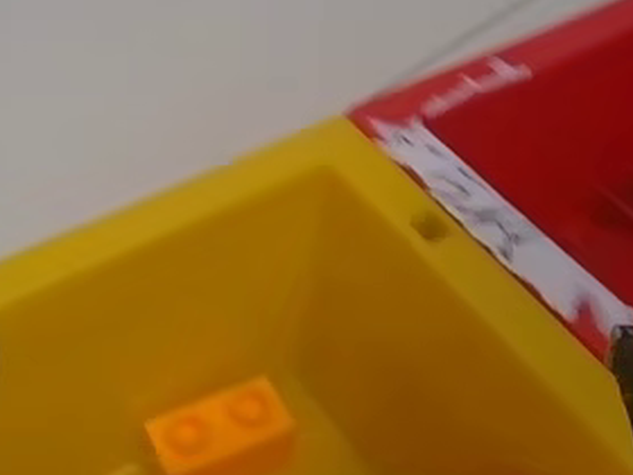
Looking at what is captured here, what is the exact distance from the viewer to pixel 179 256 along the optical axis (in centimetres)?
16.3

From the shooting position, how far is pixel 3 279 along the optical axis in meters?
0.147

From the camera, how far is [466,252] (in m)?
0.161

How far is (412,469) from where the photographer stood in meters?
0.186

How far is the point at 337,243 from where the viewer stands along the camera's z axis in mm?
179

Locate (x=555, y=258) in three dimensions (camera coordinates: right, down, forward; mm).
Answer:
(41, 4, 162)

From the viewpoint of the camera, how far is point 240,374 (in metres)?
0.200

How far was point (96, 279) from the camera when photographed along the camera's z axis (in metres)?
0.153

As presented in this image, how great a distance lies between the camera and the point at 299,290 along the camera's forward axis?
7.54 inches

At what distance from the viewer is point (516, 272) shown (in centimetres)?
15.9
